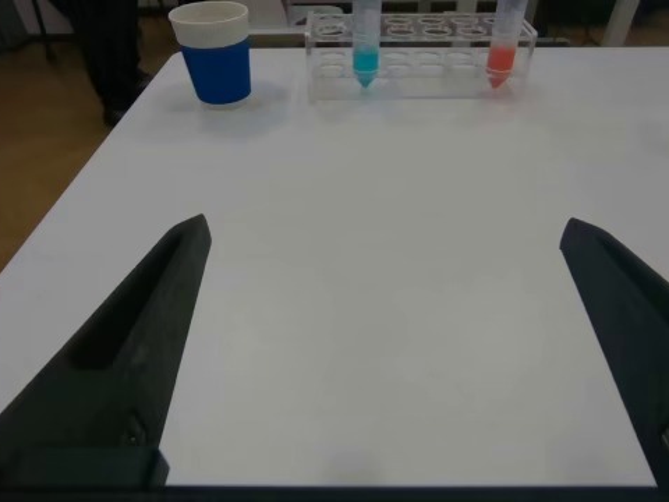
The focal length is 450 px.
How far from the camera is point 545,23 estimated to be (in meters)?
2.679

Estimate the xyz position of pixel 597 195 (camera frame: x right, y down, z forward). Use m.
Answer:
(0.219, -0.046, 0.364)

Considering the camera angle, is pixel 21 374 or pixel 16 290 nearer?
pixel 21 374

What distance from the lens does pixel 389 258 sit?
31.6cm

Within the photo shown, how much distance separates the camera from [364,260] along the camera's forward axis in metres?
0.316

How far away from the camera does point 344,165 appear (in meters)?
0.404

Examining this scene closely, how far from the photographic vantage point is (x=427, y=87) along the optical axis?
1.672ft

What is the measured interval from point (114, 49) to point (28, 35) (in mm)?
1462

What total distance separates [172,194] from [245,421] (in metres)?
0.216

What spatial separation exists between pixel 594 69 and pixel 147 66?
2.442 m

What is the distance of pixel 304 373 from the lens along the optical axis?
25.3 centimetres

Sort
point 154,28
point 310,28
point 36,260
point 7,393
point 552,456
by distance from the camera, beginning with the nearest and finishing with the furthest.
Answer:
point 552,456
point 7,393
point 36,260
point 310,28
point 154,28

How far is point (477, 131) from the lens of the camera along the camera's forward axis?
0.444 metres

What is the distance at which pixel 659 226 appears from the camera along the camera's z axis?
1.095ft

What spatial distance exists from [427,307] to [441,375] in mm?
49

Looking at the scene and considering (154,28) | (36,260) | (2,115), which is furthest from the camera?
(154,28)

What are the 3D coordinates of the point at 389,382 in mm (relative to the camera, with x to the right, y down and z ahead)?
(31, 72, 247)

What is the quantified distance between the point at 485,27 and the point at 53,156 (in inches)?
72.71

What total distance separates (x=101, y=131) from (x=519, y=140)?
196.1cm

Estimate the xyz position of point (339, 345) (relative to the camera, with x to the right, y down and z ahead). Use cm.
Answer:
(0.3, 5.5, 26.5)

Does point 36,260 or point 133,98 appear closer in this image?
point 36,260

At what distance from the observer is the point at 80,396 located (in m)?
0.079

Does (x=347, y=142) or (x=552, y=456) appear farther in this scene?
(x=347, y=142)
